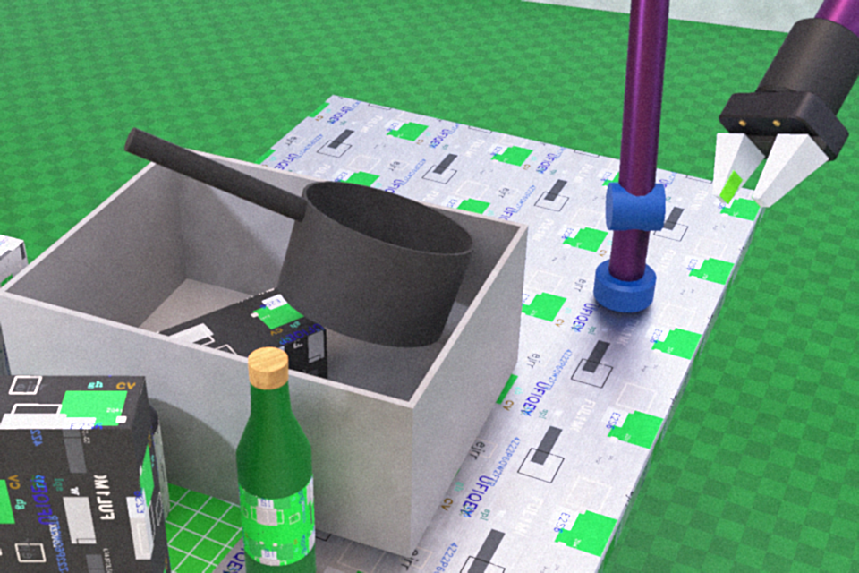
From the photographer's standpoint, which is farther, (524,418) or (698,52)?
(698,52)

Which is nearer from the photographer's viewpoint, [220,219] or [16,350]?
[16,350]

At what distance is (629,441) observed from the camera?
1239mm

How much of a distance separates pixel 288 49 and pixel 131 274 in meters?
2.42

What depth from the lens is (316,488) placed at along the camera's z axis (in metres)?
1.10

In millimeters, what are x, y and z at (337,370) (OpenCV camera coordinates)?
(-95, 87, 1314)

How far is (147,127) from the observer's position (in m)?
3.24

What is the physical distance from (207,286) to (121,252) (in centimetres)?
15.4

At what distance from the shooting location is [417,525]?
1104 millimetres

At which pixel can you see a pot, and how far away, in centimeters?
(345, 260), 112.2 centimeters

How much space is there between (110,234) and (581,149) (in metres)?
2.07

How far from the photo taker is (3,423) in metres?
0.84

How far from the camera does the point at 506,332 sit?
49.41 inches

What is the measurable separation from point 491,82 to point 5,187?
131.9 centimetres

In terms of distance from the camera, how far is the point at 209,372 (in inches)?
42.32

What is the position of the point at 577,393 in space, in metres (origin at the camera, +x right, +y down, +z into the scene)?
(0.151, 0.109, 1.298)

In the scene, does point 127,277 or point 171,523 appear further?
point 127,277

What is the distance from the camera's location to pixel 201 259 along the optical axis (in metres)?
1.42
